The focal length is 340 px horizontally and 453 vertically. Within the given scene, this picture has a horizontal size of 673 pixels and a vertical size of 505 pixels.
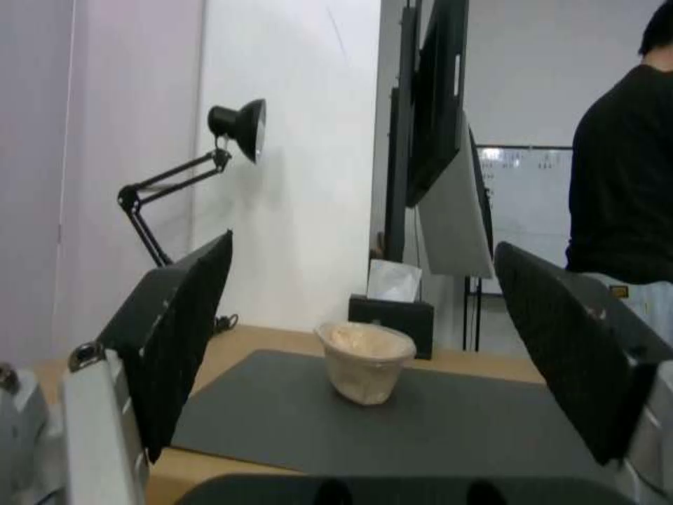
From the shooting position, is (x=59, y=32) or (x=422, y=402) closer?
(x=422, y=402)

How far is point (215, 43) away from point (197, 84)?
0.111 m

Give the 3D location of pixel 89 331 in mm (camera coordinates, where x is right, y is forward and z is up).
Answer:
(-725, 1009, -171)

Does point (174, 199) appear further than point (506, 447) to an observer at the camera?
Yes

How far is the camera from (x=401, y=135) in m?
1.080

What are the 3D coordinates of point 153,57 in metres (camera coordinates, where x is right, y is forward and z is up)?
(-0.534, 1.010, 0.441)

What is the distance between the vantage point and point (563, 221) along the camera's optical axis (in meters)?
2.697

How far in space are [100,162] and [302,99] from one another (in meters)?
0.619

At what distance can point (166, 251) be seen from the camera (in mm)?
994

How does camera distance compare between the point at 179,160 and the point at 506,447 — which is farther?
the point at 179,160

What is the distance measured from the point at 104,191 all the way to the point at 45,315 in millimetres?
316

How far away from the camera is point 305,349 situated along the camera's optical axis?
77.4 centimetres

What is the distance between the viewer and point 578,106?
277.1 centimetres

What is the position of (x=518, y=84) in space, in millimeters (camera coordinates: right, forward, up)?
(1550, 2841, 1071)

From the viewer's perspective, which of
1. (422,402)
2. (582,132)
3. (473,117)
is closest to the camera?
(422,402)

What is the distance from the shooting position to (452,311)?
9.601 feet

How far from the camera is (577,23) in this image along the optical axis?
2.799m

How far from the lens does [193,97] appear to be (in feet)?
3.285

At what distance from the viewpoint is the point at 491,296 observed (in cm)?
275.8

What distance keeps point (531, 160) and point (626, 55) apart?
39.95 inches

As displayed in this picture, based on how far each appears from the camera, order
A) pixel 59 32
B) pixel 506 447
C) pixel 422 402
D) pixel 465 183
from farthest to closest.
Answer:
1. pixel 465 183
2. pixel 59 32
3. pixel 422 402
4. pixel 506 447

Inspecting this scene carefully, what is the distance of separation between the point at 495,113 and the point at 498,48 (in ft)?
1.383

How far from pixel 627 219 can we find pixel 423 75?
765mm
